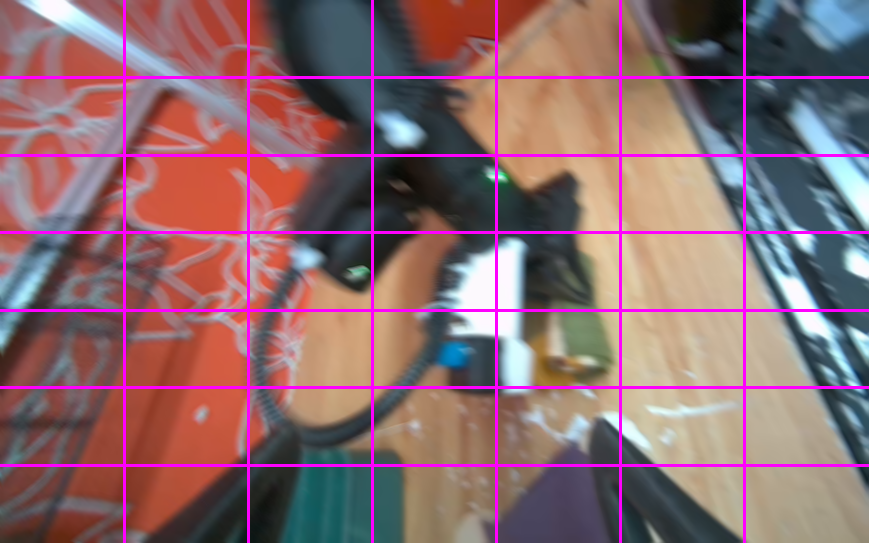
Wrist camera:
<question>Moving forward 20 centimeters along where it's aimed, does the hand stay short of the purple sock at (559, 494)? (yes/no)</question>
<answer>No.</answer>
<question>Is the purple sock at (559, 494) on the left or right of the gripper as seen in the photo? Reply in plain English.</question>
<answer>Looks like right.</answer>
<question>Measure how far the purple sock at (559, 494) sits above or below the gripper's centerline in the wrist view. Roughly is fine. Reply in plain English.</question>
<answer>Shift 17 centimeters down to line up.</answer>
